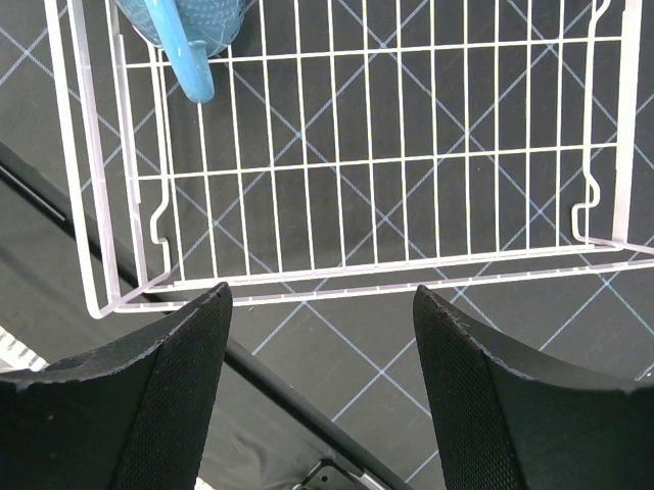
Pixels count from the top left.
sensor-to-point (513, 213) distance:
15 in
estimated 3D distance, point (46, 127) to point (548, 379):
16 in
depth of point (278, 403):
15 in
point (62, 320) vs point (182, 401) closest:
point (182, 401)
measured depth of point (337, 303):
15 in
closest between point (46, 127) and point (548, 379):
point (548, 379)
